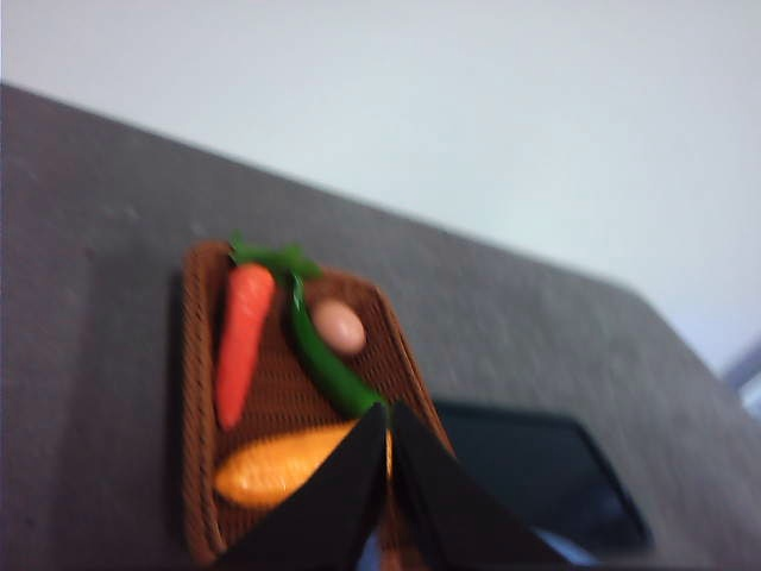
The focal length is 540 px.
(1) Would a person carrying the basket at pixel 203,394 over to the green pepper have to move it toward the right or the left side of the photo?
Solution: Right.
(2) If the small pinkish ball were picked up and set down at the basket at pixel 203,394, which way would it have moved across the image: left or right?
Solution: Left.
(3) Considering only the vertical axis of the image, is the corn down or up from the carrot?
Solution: Down.
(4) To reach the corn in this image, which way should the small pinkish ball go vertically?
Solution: Down.
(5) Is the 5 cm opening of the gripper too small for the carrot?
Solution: No.
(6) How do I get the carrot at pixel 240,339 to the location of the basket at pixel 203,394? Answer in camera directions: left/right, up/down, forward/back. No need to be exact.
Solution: 0 cm left, 3 cm down and 8 cm back.
